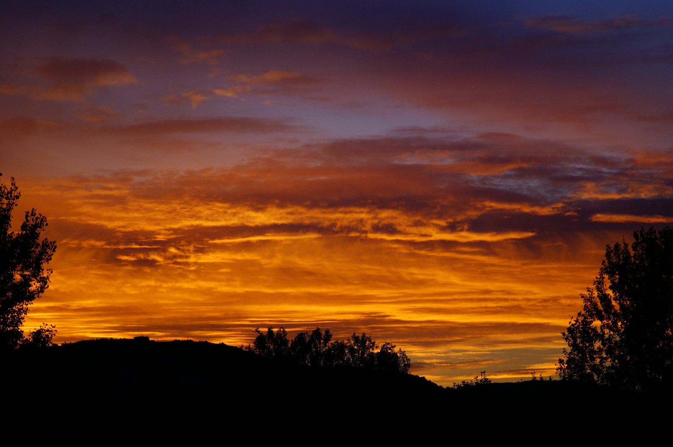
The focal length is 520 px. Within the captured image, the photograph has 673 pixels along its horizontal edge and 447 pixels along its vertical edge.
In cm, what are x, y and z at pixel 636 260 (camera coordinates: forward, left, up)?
(6209, -3581, -442)

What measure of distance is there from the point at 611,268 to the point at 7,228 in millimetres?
67213

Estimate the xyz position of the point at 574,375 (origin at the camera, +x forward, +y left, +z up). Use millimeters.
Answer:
(63062, -28886, -18446)

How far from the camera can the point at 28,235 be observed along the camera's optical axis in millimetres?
51281

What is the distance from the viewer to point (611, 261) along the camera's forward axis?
6384cm

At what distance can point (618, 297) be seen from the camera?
204 ft

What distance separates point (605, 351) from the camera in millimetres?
61125

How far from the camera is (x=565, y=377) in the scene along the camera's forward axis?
63.6 metres

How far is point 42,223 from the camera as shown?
52281mm

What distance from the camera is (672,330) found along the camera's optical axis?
2235 inches

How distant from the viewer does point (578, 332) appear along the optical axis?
6378cm

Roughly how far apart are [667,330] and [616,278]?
8212 mm

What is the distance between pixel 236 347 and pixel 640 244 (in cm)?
4953

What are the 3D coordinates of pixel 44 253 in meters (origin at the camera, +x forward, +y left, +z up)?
(51.31, 28.77, -2.92)

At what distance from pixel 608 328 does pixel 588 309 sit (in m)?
3.12

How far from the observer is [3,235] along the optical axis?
5075cm
